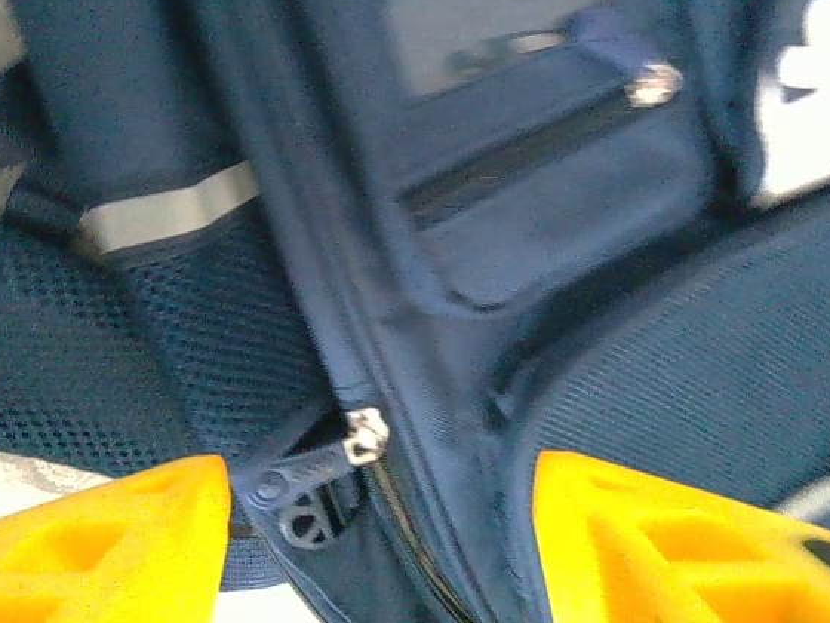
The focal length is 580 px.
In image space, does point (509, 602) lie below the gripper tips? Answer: Yes.
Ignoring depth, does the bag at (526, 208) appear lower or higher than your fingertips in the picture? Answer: In the picture, the bag at (526, 208) appears higher than the fingertips.
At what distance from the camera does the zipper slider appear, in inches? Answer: Roughly 7 in from the viewpoint.
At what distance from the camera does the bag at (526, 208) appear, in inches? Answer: Roughly 7 in from the viewpoint.
